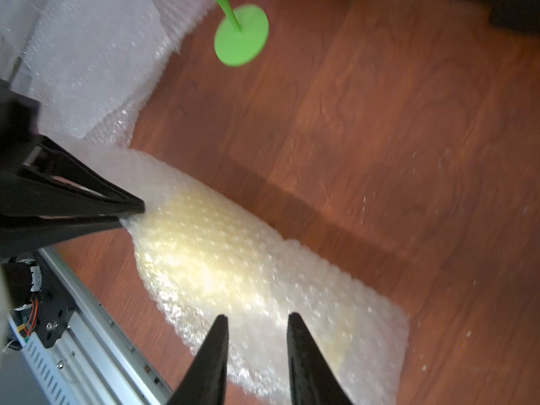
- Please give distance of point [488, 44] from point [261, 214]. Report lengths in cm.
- 23.1 centimeters
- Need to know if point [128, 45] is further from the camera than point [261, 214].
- Yes
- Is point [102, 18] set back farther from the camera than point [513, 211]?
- Yes
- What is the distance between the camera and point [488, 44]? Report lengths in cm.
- 18.8 centimeters
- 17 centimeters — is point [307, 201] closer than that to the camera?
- No
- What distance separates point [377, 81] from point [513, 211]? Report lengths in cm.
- 14.0 centimeters
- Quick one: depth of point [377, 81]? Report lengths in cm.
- 21.1 centimeters
